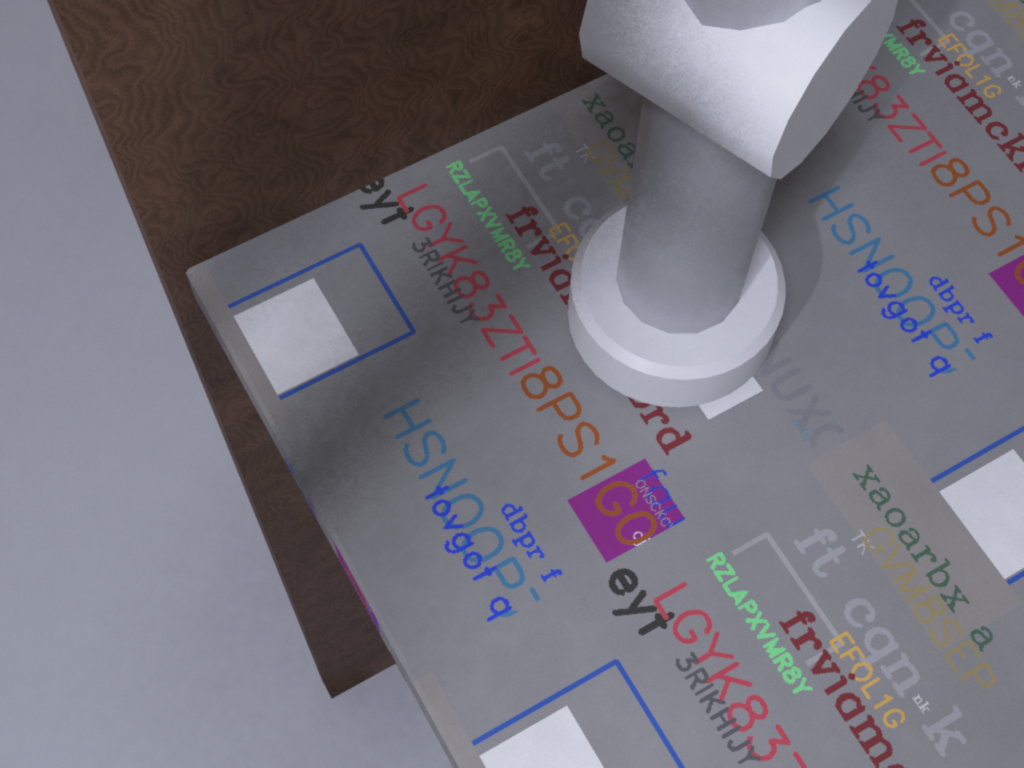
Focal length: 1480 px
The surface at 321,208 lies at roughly 26.8 inches from the camera.
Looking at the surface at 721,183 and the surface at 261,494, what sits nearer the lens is the surface at 721,183.
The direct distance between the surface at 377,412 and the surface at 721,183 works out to 7.7 inches.
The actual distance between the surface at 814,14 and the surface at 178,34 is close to 9.2 inches.
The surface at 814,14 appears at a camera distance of 17.3 inches.
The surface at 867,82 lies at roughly 28.2 inches from the camera.
